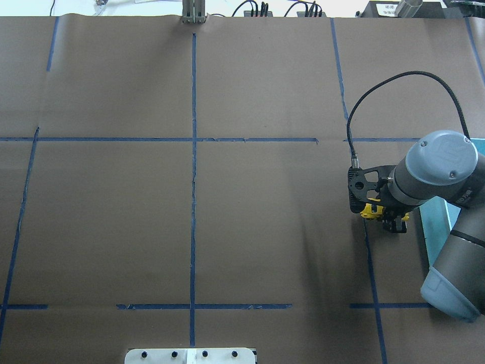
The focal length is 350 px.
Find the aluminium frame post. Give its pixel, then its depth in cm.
(194, 11), 99.1 cm
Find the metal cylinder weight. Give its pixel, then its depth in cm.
(404, 8), 108.0 cm
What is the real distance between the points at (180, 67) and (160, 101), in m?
0.119
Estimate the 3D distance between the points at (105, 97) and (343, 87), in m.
0.641
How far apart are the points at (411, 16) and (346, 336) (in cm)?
93.1
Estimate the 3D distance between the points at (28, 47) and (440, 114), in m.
1.135
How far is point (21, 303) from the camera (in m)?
0.758
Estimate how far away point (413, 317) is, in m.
0.756
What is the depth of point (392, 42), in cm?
101.9
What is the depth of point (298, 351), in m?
0.730
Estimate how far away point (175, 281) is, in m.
0.774
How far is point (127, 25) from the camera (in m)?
1.026
